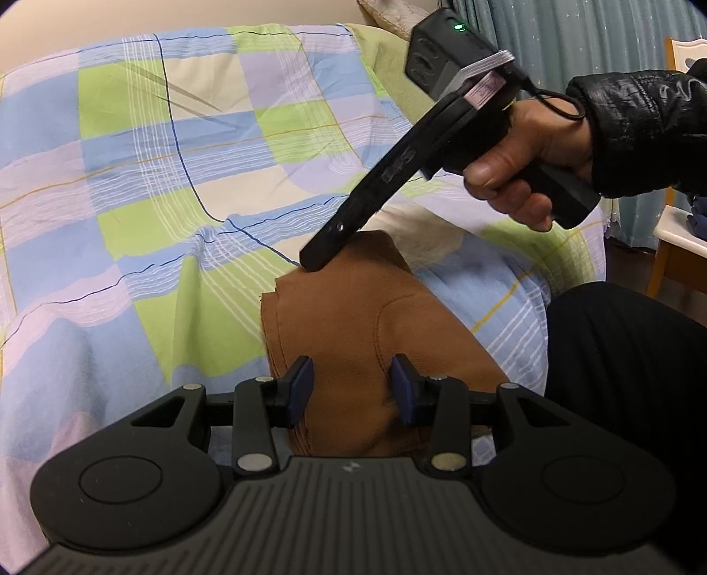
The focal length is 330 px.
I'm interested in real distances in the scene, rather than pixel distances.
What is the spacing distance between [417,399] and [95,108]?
1.972ft

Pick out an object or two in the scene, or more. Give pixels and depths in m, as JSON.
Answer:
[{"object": "garment", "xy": [367, 319], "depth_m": 0.175}, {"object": "bedsheet", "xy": [146, 186], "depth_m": 0.426}]

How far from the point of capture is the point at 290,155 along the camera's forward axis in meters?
0.585

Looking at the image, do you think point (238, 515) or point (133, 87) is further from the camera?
point (133, 87)

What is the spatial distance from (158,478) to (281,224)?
346 millimetres

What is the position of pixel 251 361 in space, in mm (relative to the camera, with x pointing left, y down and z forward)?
(55, 40, 173)

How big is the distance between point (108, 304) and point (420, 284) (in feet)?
0.844

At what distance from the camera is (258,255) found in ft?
0.996

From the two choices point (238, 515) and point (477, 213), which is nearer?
point (238, 515)

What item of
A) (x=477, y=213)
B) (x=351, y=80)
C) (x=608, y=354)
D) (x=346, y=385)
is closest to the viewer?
(x=346, y=385)

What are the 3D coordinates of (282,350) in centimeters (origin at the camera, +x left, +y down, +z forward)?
(3.7, 3.3, 16.8)

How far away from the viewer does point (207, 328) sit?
20.0 centimetres

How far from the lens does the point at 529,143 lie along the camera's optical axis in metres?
0.170

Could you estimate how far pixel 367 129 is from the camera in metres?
0.667

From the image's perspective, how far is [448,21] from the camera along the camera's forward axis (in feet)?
0.503

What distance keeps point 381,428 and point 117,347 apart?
179mm

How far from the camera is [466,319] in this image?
20.9 centimetres

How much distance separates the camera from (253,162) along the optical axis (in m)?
0.545
